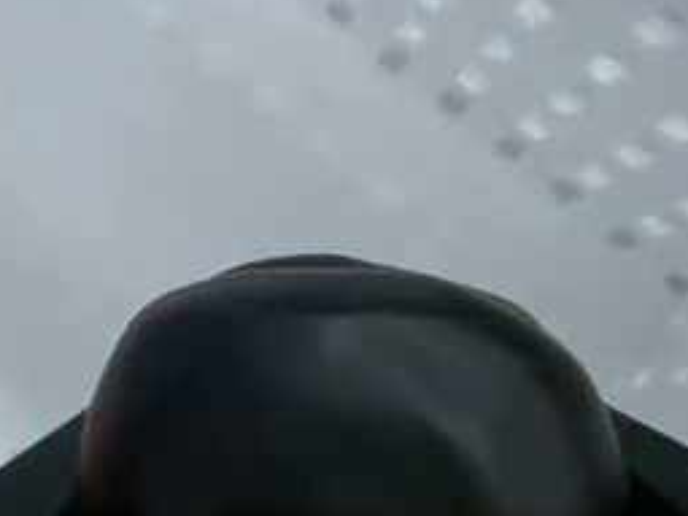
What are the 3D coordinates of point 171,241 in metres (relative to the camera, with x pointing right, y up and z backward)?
(-0.047, 0.004, -0.235)

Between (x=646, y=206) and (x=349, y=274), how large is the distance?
0.165m

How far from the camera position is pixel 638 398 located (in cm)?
23.9

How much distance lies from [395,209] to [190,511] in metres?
0.183

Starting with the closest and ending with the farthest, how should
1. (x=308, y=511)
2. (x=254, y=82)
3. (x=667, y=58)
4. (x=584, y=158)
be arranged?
1. (x=308, y=511)
2. (x=667, y=58)
3. (x=584, y=158)
4. (x=254, y=82)

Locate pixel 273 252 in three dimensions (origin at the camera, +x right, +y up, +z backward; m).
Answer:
(-0.020, 0.001, -0.240)

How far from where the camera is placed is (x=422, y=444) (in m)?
0.071

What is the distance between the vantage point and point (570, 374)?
0.260ft

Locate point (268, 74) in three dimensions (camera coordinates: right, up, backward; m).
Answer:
(-0.022, 0.051, -0.247)

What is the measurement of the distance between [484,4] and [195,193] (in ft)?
0.294

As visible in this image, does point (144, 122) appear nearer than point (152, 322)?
No

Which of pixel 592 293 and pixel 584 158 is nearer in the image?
pixel 584 158

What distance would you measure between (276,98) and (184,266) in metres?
0.054

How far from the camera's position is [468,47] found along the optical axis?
8.60 inches

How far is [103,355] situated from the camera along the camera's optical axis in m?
0.226

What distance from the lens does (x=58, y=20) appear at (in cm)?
23.9

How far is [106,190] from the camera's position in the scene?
0.234 metres

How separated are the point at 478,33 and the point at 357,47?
0.049 meters

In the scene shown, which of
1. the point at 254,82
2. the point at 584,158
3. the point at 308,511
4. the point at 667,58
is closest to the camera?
the point at 308,511

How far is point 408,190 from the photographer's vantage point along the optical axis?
249mm

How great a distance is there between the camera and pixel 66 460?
8.1cm

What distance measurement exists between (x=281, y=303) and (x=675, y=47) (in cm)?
12.7

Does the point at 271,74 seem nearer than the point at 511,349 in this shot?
No
